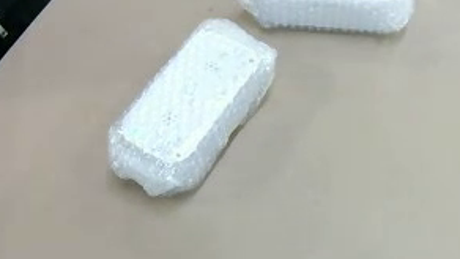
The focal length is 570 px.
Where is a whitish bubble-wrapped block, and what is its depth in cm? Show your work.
Pixel: (166, 142)
Edges: (153, 80), (229, 137)
Span in the image = √((229 - 153)² + (137 - 80)²) = 95 px
Physical span ≈ 8.4 cm
Distance = focal length · physical span / span in the image = 570 · 8.4 / 95 = 50.4 cm
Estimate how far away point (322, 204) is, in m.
0.495
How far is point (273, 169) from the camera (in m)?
0.511
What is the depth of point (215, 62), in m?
0.498
